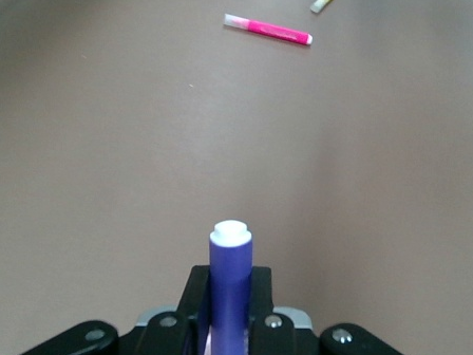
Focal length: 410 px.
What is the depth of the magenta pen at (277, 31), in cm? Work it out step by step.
Actual span ≈ 13.7 cm
Edges: (224, 18), (312, 40)
Span in the image = √((312 − 224)² + (40 − 18)²) = 91 px
Distance from the camera = focal length × actual span / span in the image = 410 × 13.7 / 91 = 61.7 cm
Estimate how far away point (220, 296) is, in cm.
14.7
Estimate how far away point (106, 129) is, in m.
0.447
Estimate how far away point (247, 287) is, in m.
0.149
